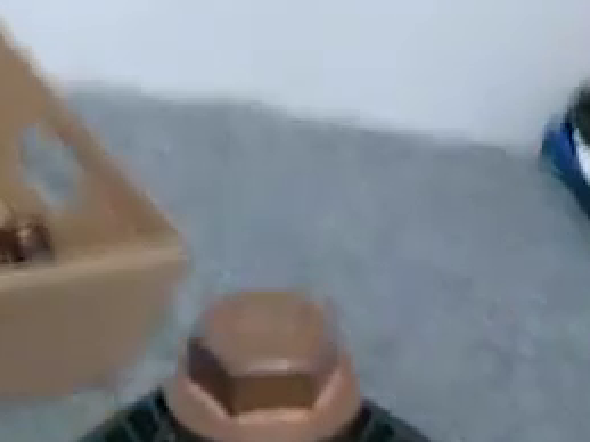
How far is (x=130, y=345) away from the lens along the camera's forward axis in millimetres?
395

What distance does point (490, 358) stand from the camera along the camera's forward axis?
20.90 inches

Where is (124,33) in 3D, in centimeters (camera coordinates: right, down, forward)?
(-9.5, -10.4, 57.4)

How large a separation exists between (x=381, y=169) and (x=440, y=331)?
152mm

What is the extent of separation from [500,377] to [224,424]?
42.9cm

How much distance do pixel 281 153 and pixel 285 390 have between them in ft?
1.65

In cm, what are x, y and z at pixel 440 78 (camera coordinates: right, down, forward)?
(9.9, -9.7, 69.6)

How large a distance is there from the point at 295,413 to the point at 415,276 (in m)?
0.46

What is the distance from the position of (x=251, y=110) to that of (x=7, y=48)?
21.5 centimetres

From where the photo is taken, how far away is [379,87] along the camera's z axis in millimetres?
677

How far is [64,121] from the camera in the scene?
425mm

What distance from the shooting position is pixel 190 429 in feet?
0.36

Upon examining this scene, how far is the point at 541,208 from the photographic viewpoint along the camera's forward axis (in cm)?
70.7

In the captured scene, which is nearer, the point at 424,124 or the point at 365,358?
the point at 365,358

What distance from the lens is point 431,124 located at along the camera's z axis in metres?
0.72

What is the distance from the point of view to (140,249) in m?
0.36

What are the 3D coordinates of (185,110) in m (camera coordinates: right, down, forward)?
(-0.064, -0.065, 0.603)

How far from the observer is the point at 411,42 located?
663 millimetres
